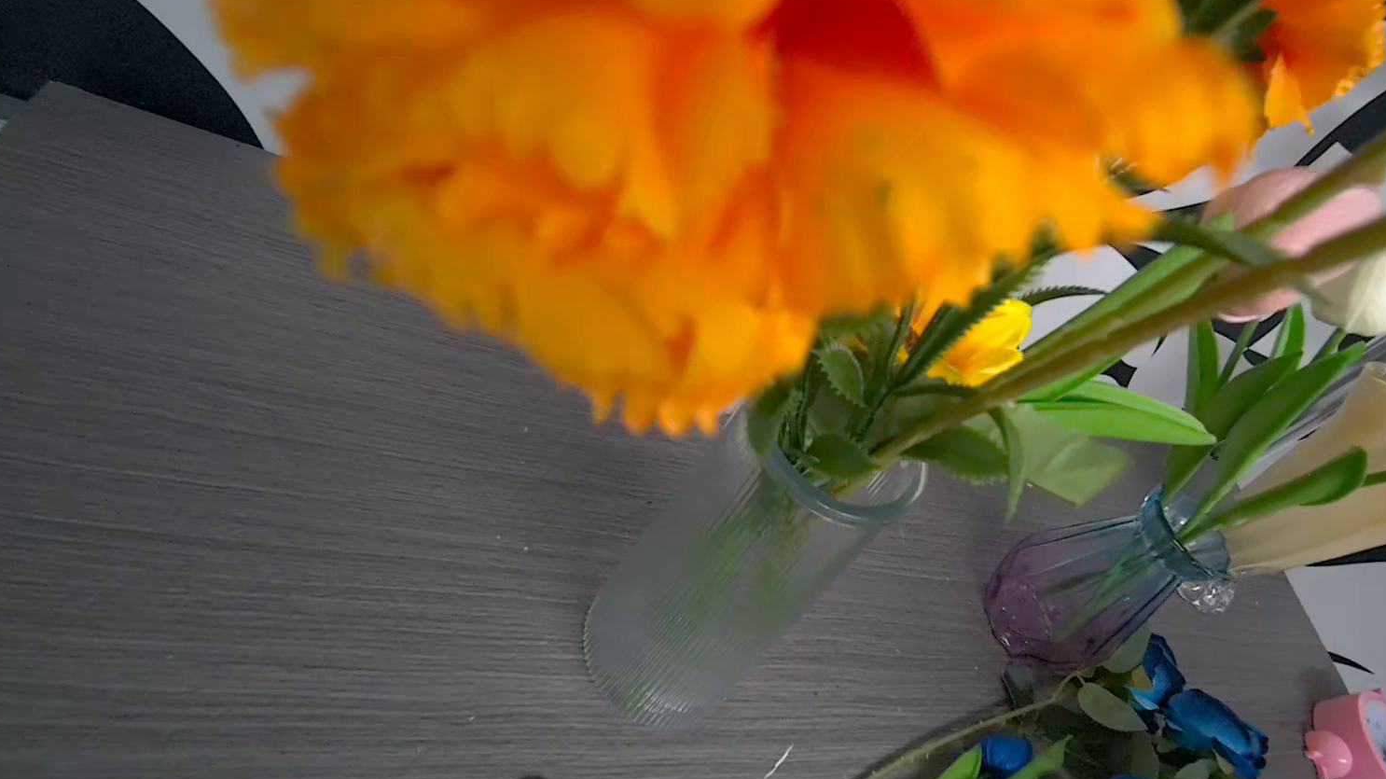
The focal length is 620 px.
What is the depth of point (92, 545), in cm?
25.7
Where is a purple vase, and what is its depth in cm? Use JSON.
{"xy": [1084, 581], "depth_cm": 40.1}
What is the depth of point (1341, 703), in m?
0.591
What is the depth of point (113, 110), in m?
0.360
